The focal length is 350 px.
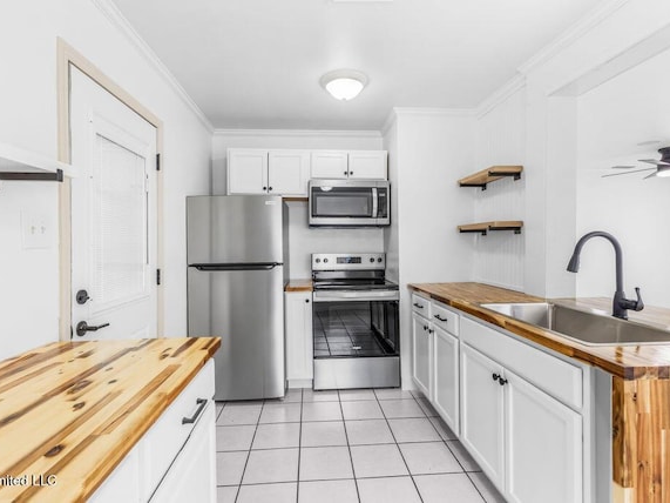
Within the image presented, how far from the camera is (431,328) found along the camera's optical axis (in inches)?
99.0

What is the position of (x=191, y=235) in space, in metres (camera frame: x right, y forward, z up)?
(-1.14, 2.77, 0.13)

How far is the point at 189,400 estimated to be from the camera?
1016 millimetres

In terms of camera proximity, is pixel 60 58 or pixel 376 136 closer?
pixel 60 58

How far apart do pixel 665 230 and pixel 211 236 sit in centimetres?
368

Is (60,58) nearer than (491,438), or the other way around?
(60,58)

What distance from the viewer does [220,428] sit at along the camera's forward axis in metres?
2.42

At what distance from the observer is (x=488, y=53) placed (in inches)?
88.0

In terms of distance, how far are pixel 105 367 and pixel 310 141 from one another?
306cm

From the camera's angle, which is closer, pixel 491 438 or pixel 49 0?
pixel 49 0

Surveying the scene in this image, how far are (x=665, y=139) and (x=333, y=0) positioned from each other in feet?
9.84

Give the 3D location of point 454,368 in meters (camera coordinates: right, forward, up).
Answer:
(0.72, 2.14, -0.70)

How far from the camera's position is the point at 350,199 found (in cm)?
322

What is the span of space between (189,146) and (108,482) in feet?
8.86

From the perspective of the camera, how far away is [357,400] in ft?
9.31

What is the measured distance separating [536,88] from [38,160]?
8.68 ft

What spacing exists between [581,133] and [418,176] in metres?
1.20

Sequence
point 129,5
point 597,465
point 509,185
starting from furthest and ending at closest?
point 509,185 > point 129,5 > point 597,465

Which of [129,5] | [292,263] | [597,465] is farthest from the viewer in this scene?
[292,263]

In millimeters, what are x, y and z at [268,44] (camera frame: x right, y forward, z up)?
(-395, 2064, 1219)

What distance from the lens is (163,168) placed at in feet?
7.55

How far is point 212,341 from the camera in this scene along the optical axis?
4.29ft

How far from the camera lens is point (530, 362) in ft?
4.61
